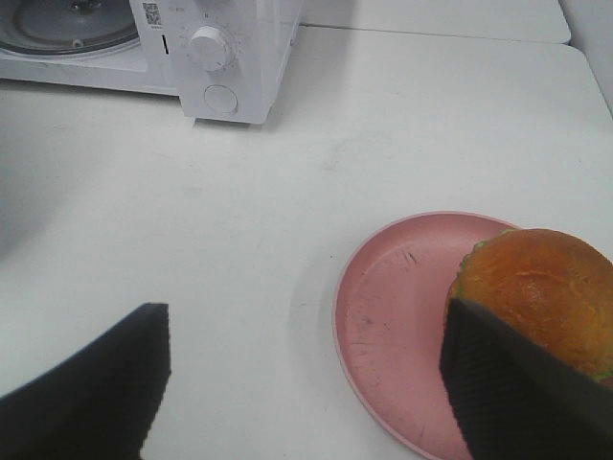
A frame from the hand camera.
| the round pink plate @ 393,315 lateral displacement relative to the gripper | 74 mm to the right |
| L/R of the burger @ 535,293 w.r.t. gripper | right |
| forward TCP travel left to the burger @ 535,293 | 143 mm |
